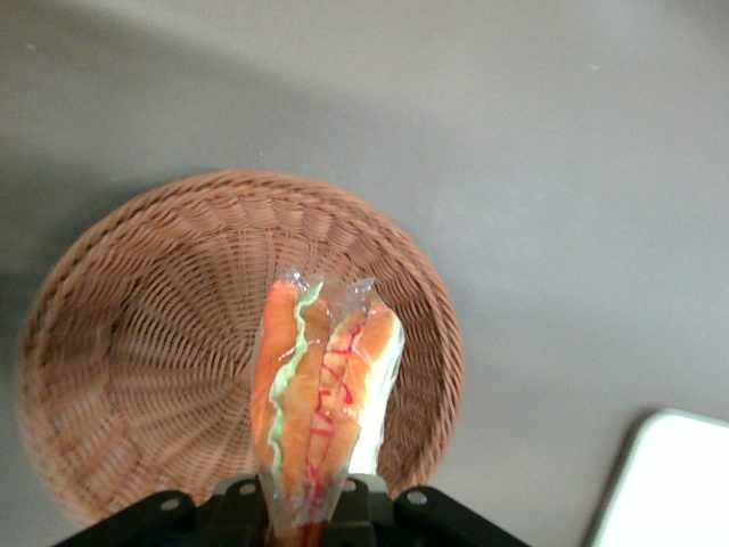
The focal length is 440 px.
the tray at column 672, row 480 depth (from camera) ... 438 mm
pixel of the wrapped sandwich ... column 325, row 399
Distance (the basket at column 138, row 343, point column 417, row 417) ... 212 mm
